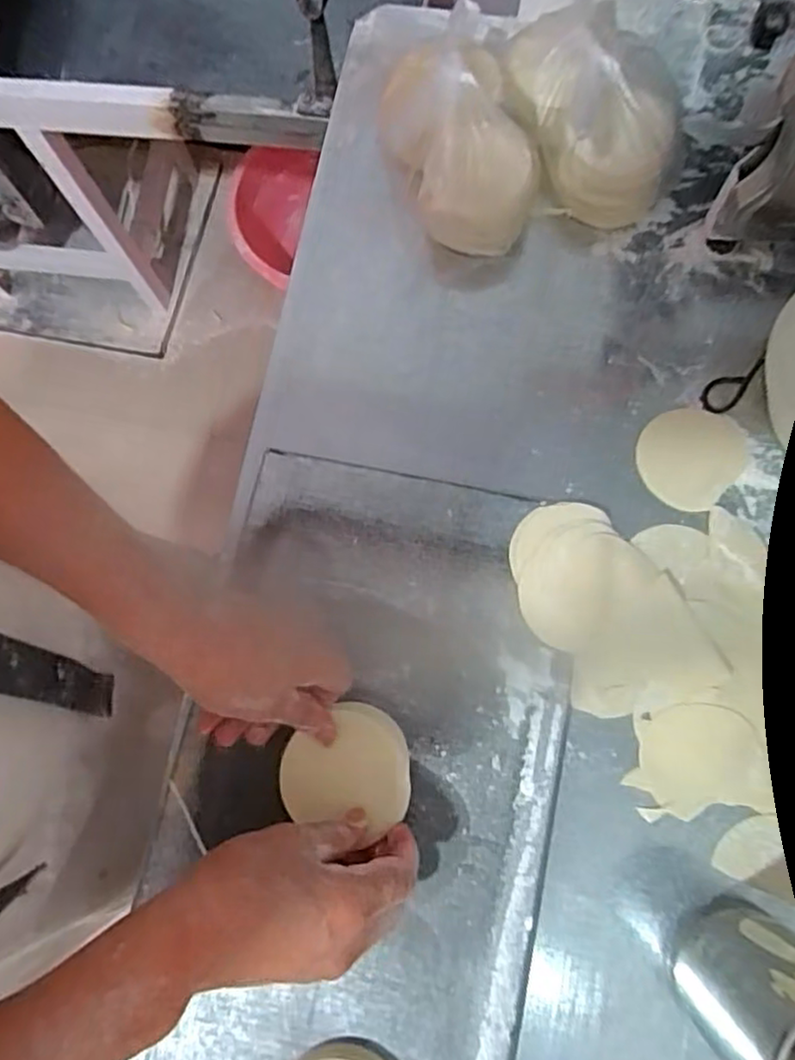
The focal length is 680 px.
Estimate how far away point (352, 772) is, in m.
0.465
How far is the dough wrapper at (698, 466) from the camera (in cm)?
53.6
